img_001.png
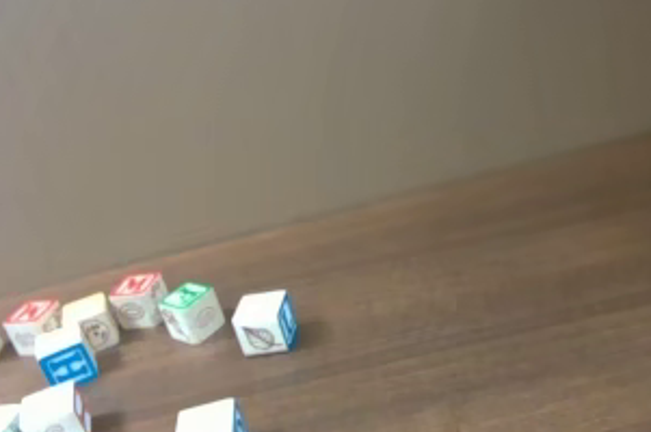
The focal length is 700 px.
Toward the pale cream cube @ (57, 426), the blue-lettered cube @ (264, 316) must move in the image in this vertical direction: down.
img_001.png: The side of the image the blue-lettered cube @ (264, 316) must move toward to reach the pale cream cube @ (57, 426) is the left.
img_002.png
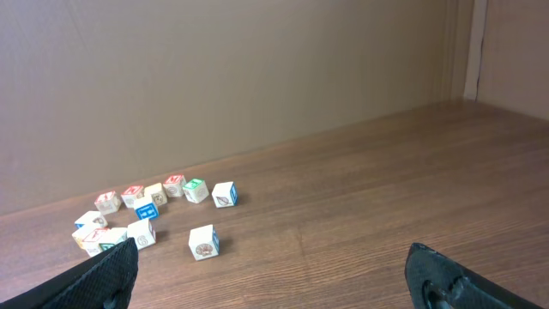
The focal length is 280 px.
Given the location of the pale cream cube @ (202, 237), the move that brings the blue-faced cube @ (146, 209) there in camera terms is 122 mm right, 14 mm down and 110 mm back.
